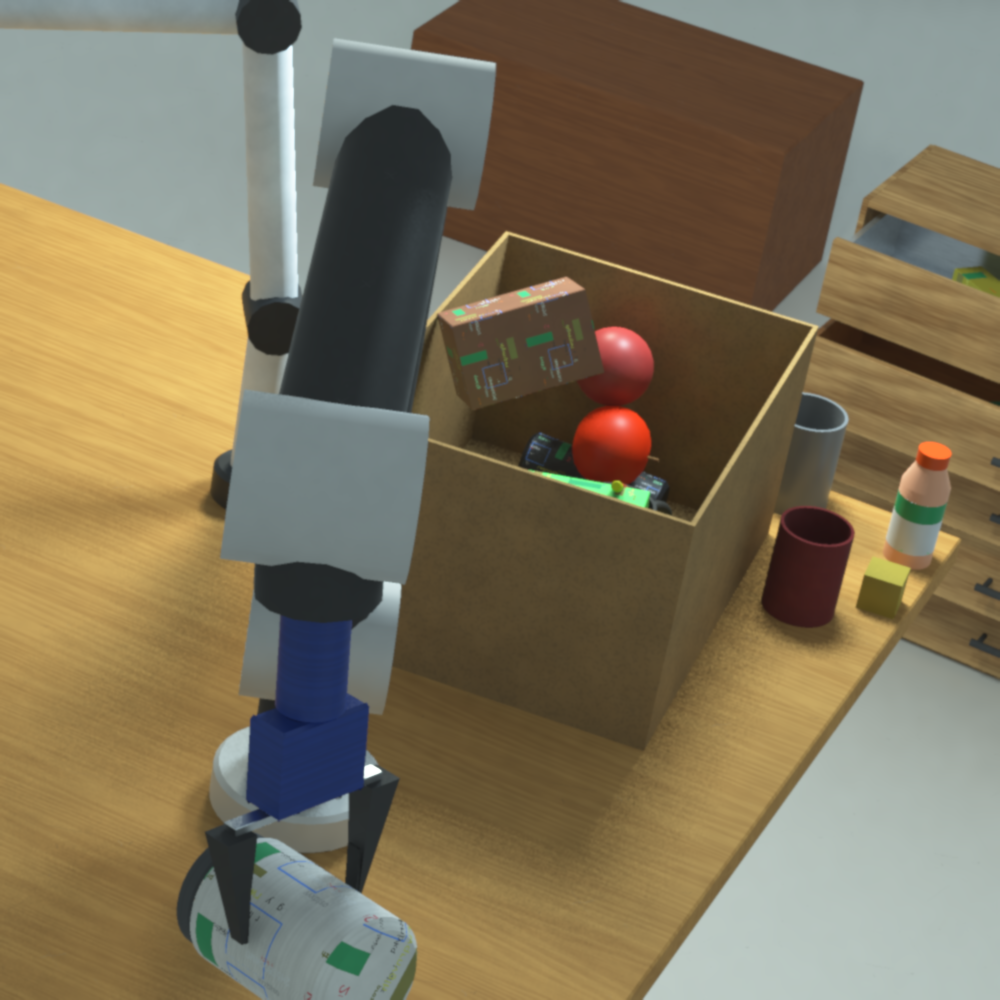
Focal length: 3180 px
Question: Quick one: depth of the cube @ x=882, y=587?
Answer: Around 2.85 m.

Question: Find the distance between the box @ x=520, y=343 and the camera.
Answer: Its depth is about 2.70 m.

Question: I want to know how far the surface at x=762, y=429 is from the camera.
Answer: 2.70 m or so.

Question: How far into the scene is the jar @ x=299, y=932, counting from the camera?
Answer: Roughly 1.94 m.

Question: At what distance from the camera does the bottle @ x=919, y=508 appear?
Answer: About 2.91 m from the camera.

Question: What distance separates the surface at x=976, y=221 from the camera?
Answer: Close to 4.19 m.

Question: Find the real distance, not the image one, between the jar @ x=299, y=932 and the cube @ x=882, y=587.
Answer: Looks like 1.04 m.

